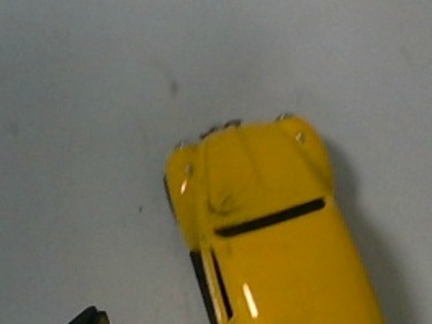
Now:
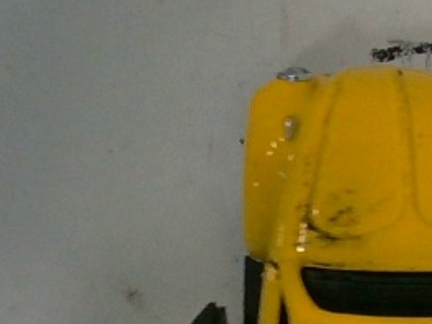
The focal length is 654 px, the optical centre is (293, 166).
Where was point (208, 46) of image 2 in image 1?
[104, 164]
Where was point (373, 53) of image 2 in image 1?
[200, 137]
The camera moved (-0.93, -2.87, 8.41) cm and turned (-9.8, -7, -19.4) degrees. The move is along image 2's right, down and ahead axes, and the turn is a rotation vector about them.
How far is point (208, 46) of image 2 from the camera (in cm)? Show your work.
Same point in image 1: (104, 164)
Lens distortion: small
Without the rotation = (104, 164) rotated by (9.8, 7, 19.4) degrees = (214, 5)
Parallax in y = 5 − 46 = -41 px
Pixels from centre = 5 − 166 = -161 px
Depth = (focal length × move down − pixels from centre × move ahead) ÷ parallax = (654 × (-2.87) − (-161) × 8.41) ÷ (-41) = (-1876.98 − (-1354.01)) ÷ (-41) = -522.97 ÷ (-41) = 12.8 cm
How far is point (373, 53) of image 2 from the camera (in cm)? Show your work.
Same point in image 1: (200, 137)
Lens distortion: small
Without the rotation = (200, 137) rotated by (9.8, 7, 19.4) degrees = (312, 9)
Parallax in x = 312 − 373 = -61 px
Pixels from centre = 312 − 293 = 19 px
Depth = (focal length × move right − pixels from centre × move ahead) ÷ parallax = (654 × (-0.93) − 19 × 8.41) ÷ (-61) = (-608.22 − 159.79) ÷ (-61) = -768.01 ÷ (-61) = 12.6 cm
